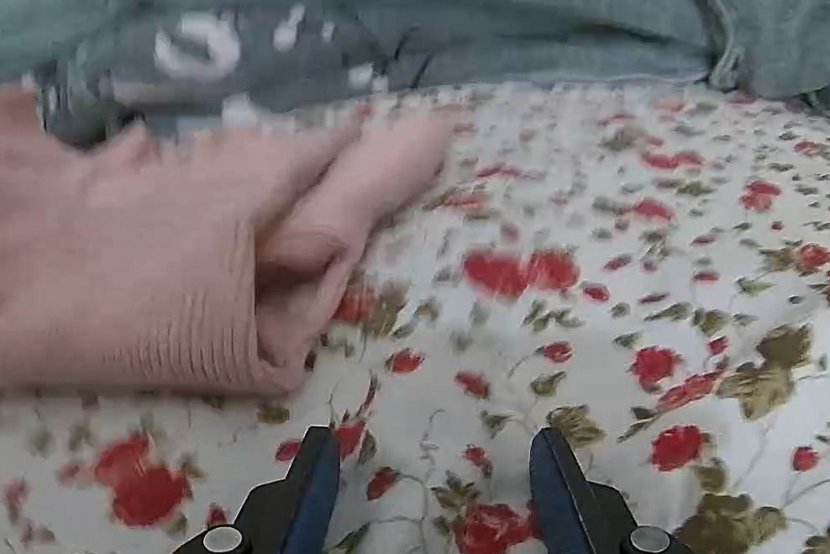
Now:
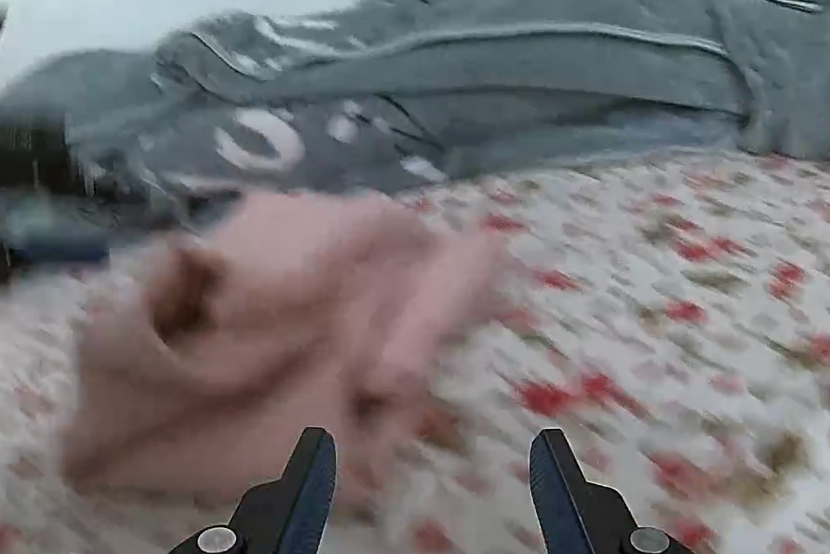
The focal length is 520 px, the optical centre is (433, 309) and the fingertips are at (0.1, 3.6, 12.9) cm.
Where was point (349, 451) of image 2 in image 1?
[260, 334]
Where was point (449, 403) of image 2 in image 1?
[380, 283]
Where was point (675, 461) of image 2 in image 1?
[650, 351]
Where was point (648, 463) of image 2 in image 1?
[619, 351]
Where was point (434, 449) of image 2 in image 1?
[361, 334]
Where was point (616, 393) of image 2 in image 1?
[577, 279]
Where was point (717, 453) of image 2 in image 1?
[702, 345]
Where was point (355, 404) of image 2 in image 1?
[270, 279]
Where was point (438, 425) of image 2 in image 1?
[366, 307]
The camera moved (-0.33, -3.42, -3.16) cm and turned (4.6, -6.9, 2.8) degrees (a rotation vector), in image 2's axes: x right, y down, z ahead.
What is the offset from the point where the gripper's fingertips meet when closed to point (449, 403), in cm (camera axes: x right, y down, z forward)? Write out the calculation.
Match in image 1: (380, 283)
Lens distortion: small
With the camera's turn undone = (380, 283) rotated by (-4.6, 6.9, -2.8) degrees = (443, 326)
Disparity in y = 326 - 403 = -77 px
Pixels from centre = 326 - 309 = 17 px
Depth = (focal length * move down - pixels from centre * move ahead) / disparity = (520 * (-3.42) - 17 * (-3.16)) / (-77) = (-1778.4 - (-53.72)) / (-77) = -1724.68 / (-77) = 22.4 cm
Right of the camera = (x - centre x) * depth / focal length = (449 - 433) * 22.4 / 520 = 0.7 cm
Down from the camera = (y - centre y) * depth / focal length = (403 - 309) * 22.4 / 520 = 4.0 cm
From the fingertips = (right, down, depth) - fingertips = (0.7, 4.0, 22.4) - (0.1, 3.6, 12.9) = (0.6, 0.4, 9.5) cm
Would closing now pinch that exact spot? no
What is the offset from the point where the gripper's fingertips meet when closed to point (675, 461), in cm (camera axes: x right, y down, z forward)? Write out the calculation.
Match in image 1: (650, 351)
Lens distortion: too large to triangulate
Depth ≈ 16.3 cm
Right of the camera ≈ 8.5 cm
Down from the camera ≈ 5.4 cm
From the fingertips = (right, down, depth) - fingertips = (8.5, 5.4, 16.3) - (0.1, 3.6, 12.9) = (8.4, 1.8, 3.4) cm
Would closing now pinch that exact spot? no
